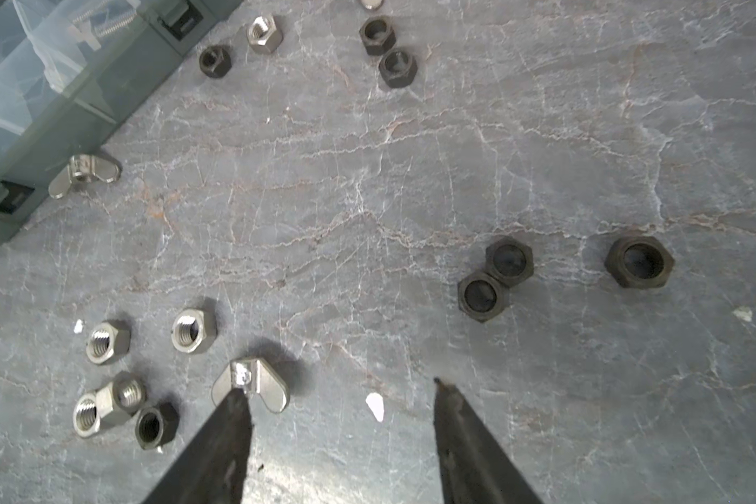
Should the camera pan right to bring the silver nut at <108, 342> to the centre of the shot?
no
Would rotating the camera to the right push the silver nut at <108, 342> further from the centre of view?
yes
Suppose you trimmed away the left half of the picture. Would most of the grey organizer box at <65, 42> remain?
no
